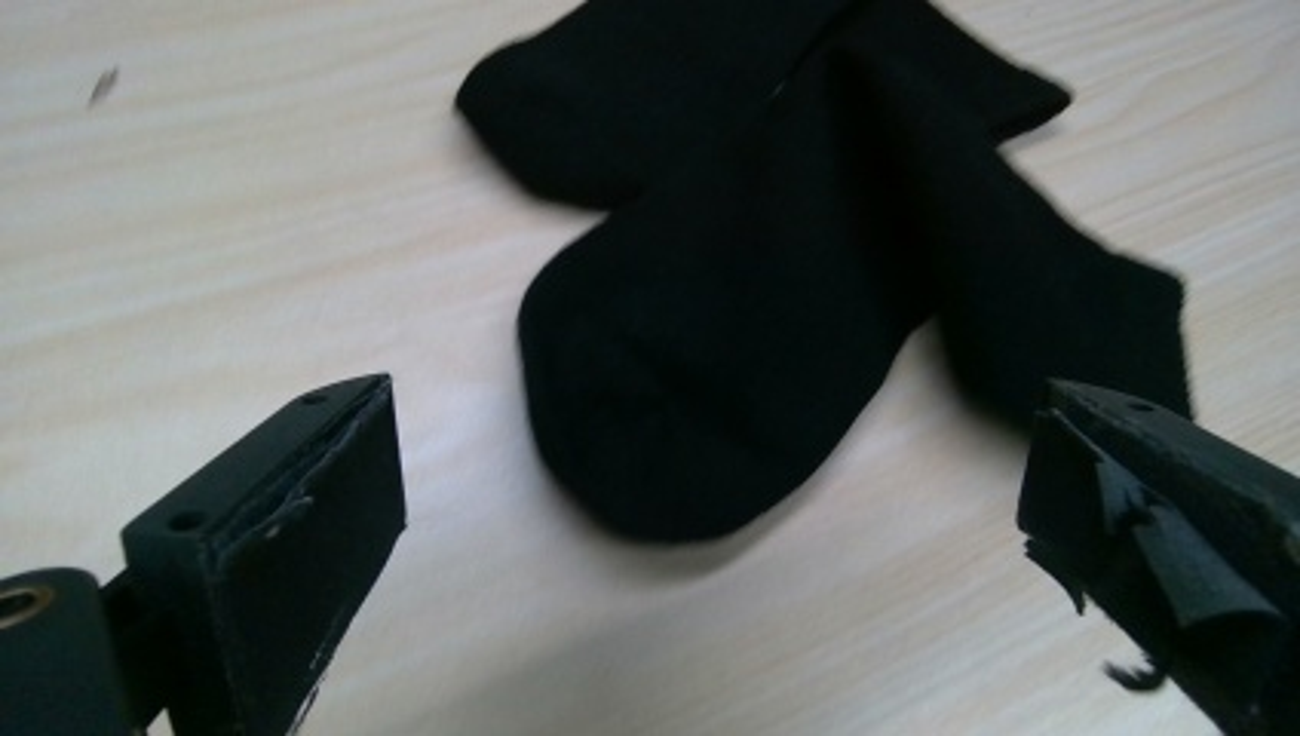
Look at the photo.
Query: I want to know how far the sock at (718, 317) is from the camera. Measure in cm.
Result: 17.1 centimeters
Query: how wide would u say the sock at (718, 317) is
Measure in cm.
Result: 8.5 centimeters
